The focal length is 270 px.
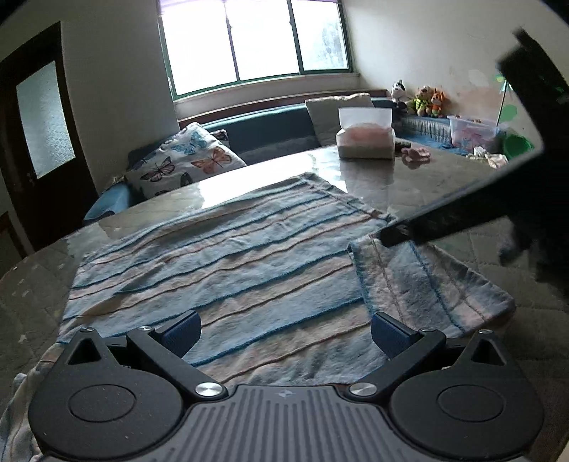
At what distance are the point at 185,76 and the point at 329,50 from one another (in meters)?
1.66

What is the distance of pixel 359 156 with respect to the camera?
1.780ft

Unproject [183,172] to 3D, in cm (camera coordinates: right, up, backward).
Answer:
(-59.4, 44.2, -140.6)

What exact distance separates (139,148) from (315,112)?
4.448 ft

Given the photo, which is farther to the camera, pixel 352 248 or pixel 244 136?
pixel 244 136

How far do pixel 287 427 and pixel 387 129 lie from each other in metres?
0.59

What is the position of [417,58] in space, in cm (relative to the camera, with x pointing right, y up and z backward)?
(120.3, 176.2, -174.1)

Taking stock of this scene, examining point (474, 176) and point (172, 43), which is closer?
point (474, 176)

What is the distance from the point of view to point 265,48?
7.279 feet

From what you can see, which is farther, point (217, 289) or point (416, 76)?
point (416, 76)

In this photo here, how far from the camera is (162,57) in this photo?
55.25 inches

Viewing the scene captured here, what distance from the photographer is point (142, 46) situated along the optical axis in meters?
1.28

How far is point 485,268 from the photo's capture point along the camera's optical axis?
204mm

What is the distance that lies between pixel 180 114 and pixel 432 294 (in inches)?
101.86

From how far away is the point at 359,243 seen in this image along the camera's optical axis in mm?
258

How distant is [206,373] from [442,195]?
384 mm

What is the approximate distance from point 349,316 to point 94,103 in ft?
7.10

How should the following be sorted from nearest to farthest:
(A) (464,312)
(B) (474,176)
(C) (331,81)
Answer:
(A) (464,312), (B) (474,176), (C) (331,81)

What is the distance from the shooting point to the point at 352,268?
0.792 feet

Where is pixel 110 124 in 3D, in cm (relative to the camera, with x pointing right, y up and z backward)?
(-129.5, 92.0, -147.4)

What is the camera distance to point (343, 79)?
253.5 centimetres

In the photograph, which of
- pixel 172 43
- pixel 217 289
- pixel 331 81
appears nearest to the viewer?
pixel 217 289

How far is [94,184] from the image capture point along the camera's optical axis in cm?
162.3
